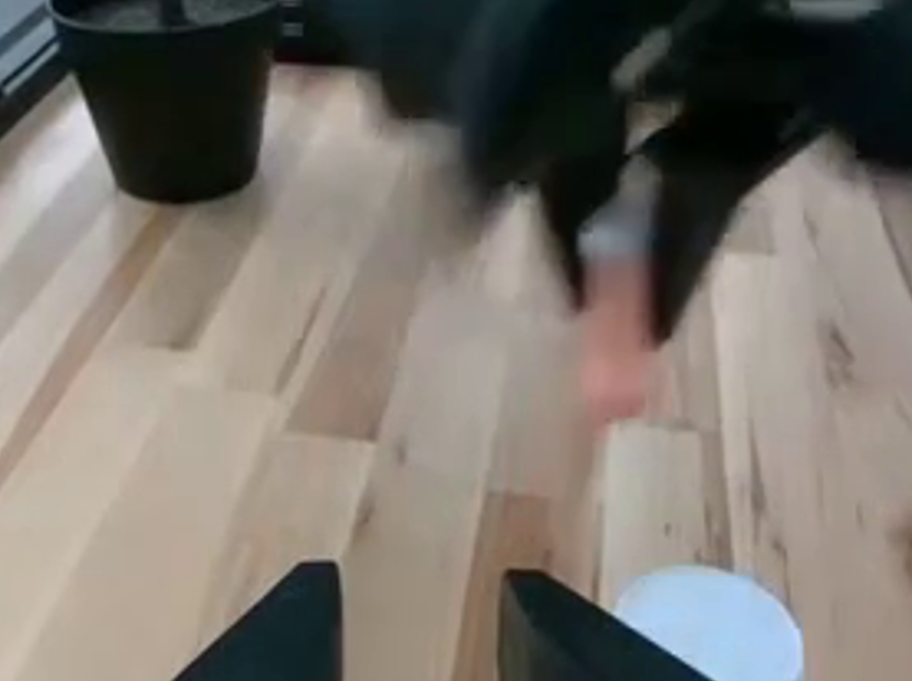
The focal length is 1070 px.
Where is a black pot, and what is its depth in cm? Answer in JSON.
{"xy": [172, 70], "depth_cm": 51.4}
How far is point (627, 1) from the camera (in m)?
0.20
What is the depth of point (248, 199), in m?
0.57
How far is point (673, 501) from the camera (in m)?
0.39
